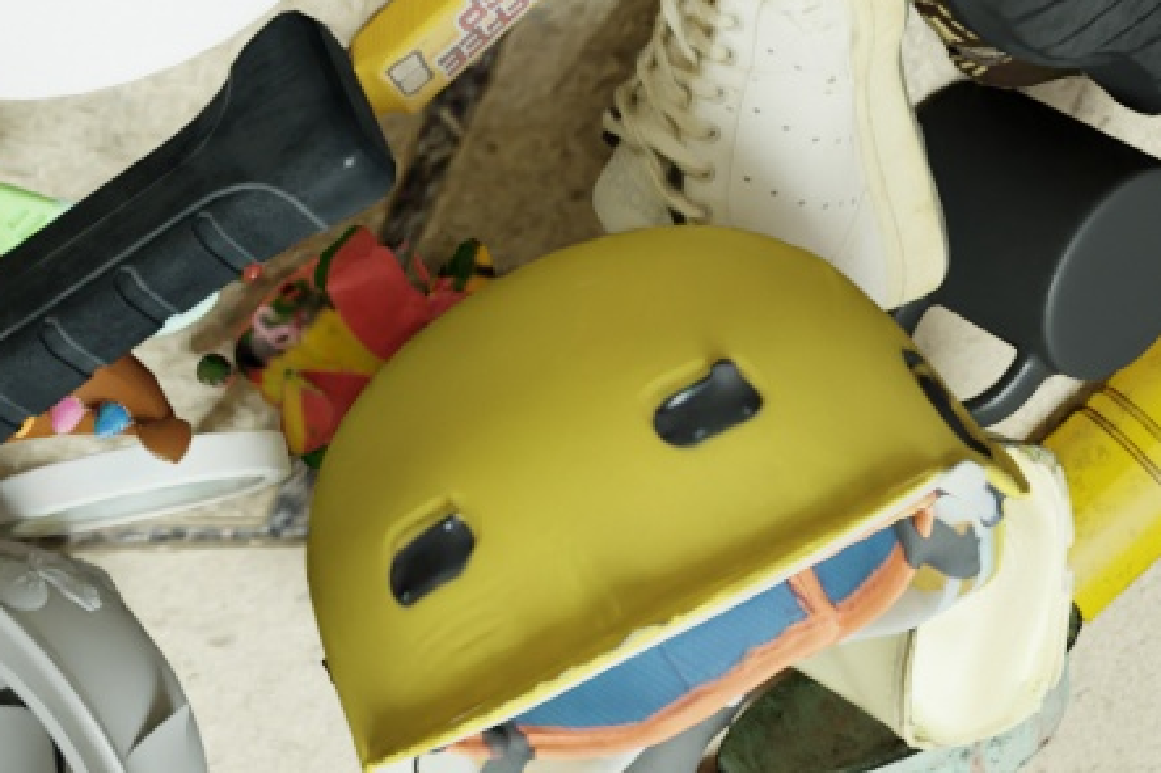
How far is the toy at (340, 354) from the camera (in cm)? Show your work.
Opposite edges: (482, 245), (287, 448)
Real span ≈ 8.8 cm
Span in the image = √((482 − 287)² + (448 − 245)²) = 281 px
Focal length ≈ 2400 px
Depth = focal length × real span ÷ span in the image = 2400 × 8.8 ÷ 281 = 75.2 cm
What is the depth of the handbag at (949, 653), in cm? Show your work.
Opposite edges: (1058, 463), (841, 698)
Real span ≈ 11.8 cm
Span in the image = √((1058 − 841)² + (698 − 463)²) = 320 px
Depth = focal length × real span ÷ span in the image = 2400 × 11.8 ÷ 320 = 88.5 cm
